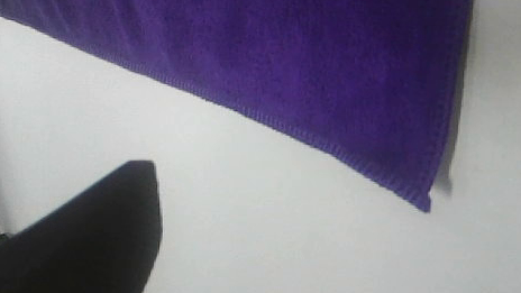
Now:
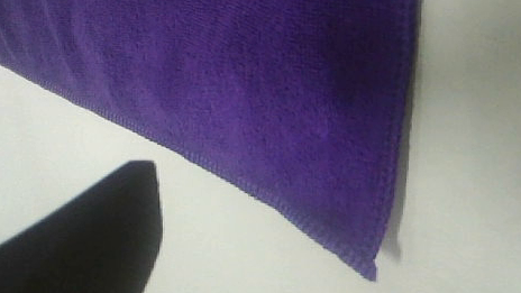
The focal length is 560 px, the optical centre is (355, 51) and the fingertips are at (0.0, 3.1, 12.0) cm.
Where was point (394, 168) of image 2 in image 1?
[450, 106]
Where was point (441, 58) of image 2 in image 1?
[499, 2]
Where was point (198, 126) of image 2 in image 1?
[256, 81]
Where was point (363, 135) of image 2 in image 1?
[420, 76]
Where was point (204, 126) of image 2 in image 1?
[263, 81]
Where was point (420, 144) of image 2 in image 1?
[476, 82]
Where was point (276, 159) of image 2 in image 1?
[333, 107]
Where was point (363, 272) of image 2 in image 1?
[417, 204]
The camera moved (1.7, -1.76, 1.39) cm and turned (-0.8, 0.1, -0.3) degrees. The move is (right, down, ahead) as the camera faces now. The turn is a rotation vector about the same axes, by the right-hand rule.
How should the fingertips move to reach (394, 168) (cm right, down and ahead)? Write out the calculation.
In image 1: (450, 106)
Lens distortion: small
Without the rotation = (450, 106) rotated by (0.8, -0.1, 0.3) degrees = (449, 99)
Disparity in y = 99 - 168 = -69 px
Pixels from centre = 99 - 51 = 48 px
Depth = (focal length * move down - pixels from centre * move ahead) / disparity = (560 * (-1.76) - 48 * 1.39) / (-69) = (-985.6 - 66.72) / (-69) = -1052.32 / (-69) = 15.3 cm
Right of the camera = (x - centre x) * depth / focal length = (394 - 355) * 15.3 / 560 = 1.1 cm
Down from the camera = (y - centre y) * depth / focal length = (168 - 51) * 15.3 / 560 = 3.2 cm
From the fingertips = (right, down, depth) - fingertips = (1.1, 3.2, 15.3) - (0.0, 3.1, 12.0) = (1.1, 0.1, 3.3) cm
Would the fingertips close on that exact spot? no
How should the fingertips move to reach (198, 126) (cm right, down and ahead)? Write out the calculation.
In image 1: (256, 81)
Lens distortion: small
Without the rotation = (256, 81) rotated by (0.8, -0.1, 0.3) degrees = (255, 73)
Disparity in x = 255 - 198 = 57 px
Pixels from centre = 255 - 355 = -100 px
Depth = (focal length * move right - pixels from centre * move ahead) / disparity = (560 * 1.7 - (-100) * 1.39) / 57 = (952 - (-139)) / 57 = 1091 / 57 = 19.1 cm
Right of the camera = (x - centre x) * depth / focal length = (198 - 355) * 19.1 / 560 = -5.4 cm
Down from the camera = (y - centre y) * depth / focal length = (126 - 51) * 19.1 / 560 = 2.6 cm
From the fingertips = (right, down, depth) - fingertips = (-5.4, 2.6, 19.1) - (0.0, 3.1, 12.0) = (-5.4, -0.5, 7.1) cm
Would the fingertips close on that exact spot? no
